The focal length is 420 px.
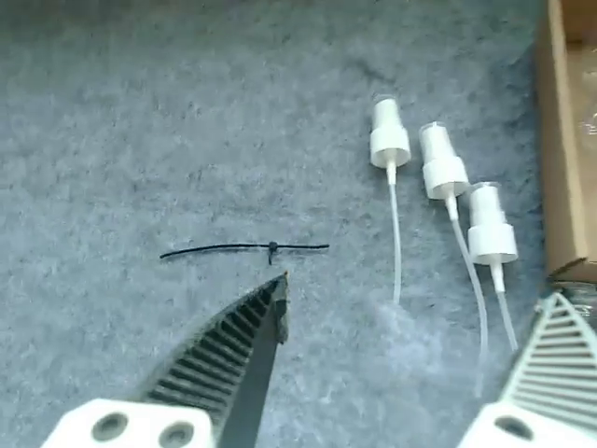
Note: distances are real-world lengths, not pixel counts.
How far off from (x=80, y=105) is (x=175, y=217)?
13.3 cm

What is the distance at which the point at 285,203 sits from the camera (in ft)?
0.86

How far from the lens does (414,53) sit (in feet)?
0.90

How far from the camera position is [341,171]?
25.9 cm

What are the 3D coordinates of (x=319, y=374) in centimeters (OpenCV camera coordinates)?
(1.2, 8.1, 22.6)

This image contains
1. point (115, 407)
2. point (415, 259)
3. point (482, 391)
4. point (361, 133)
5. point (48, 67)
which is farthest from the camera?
point (48, 67)

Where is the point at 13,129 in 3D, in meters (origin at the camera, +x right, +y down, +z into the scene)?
(-0.226, -0.075, 0.336)

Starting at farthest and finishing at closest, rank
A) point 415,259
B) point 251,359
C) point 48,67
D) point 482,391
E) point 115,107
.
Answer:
point 48,67, point 115,107, point 415,259, point 482,391, point 251,359

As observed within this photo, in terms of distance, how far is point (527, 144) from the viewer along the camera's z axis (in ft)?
0.78

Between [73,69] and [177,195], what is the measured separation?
6.26 inches

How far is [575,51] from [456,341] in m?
0.18

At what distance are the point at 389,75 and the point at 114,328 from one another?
0.775 feet

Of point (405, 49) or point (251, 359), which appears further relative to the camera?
point (405, 49)

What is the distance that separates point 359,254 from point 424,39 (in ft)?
0.49

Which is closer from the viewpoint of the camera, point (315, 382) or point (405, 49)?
point (315, 382)

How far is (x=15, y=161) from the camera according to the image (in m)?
0.32

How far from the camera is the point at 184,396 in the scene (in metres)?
0.09

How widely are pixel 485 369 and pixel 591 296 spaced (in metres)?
0.06

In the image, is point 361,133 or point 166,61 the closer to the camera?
point 361,133

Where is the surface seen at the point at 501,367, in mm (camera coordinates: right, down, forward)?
(100, 71, 208)

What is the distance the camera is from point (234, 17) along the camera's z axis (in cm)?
32.2

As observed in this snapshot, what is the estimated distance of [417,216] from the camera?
240mm

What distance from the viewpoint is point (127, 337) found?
0.846 feet
